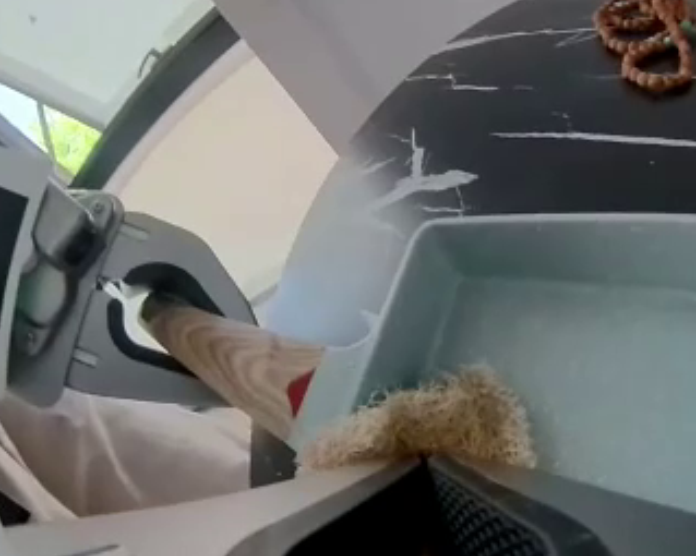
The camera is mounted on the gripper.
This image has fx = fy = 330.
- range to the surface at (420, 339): 12.7 cm
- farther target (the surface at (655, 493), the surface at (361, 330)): the surface at (361, 330)
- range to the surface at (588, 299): 10.2 cm
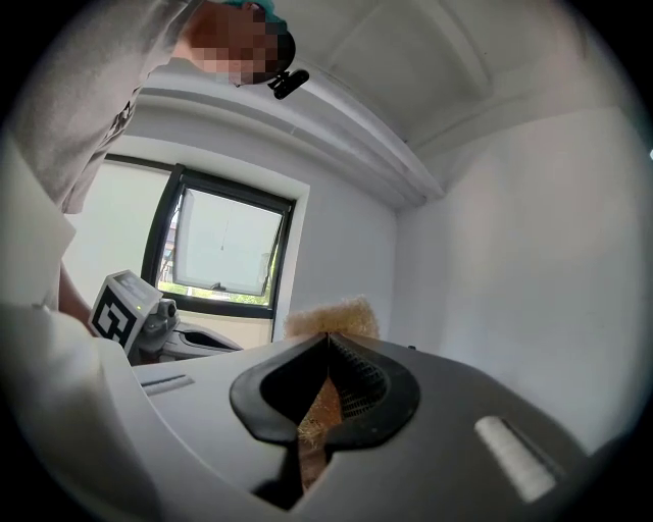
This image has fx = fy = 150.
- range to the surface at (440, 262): 105.0 cm
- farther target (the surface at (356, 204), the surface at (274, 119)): the surface at (356, 204)
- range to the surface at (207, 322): 89.3 cm
